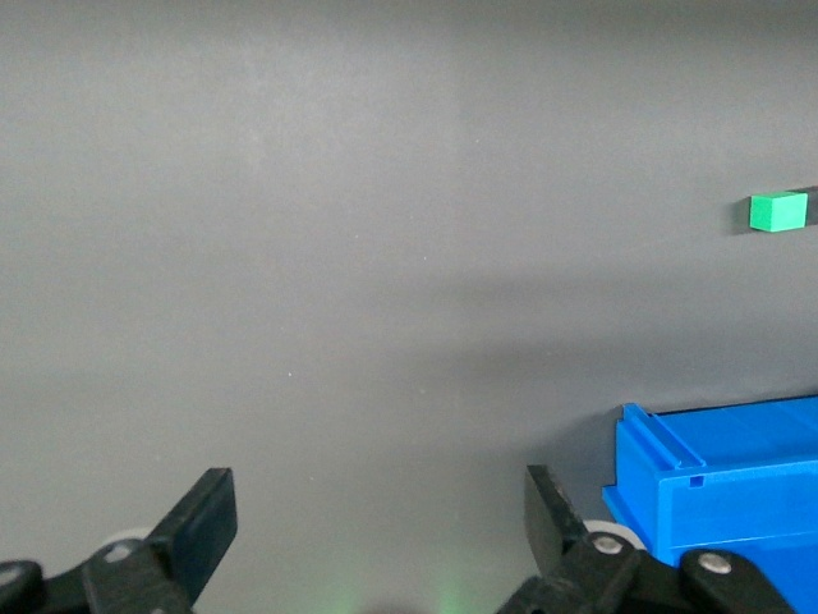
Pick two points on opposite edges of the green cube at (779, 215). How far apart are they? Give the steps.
Physical size ≈ 4.1 cm
Endpoints: (779, 192), (779, 230)
Size in the image = 230 - 192 = 38 px
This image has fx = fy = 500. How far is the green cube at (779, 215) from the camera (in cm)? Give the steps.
Depth = focal length · physical size / size in the image = 500 · 4.1 / 38 = 53.9 cm
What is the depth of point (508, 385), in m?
0.595
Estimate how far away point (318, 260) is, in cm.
54.8
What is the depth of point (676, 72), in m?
0.498
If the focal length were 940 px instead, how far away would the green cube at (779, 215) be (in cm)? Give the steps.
Depth = focal length · physical size / size in the image = 940 · 4.1 / 38 = 101.4 cm
